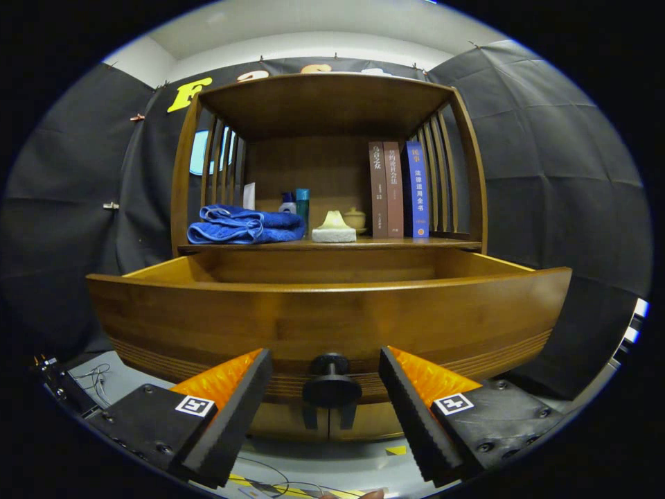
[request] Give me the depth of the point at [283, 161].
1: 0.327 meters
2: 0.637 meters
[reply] 2
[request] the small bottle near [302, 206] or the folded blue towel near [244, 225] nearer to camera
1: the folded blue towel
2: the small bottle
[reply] 1
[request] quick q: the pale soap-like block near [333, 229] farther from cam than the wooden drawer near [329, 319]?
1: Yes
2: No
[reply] 1
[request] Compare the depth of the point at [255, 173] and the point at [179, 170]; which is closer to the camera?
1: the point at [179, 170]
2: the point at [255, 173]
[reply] 1
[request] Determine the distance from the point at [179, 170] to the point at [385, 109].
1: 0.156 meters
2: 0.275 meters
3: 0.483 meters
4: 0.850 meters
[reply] 3
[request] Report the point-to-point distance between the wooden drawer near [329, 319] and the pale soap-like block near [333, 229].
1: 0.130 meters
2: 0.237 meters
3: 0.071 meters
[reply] 2
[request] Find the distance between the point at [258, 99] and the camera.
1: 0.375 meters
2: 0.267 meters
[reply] 1
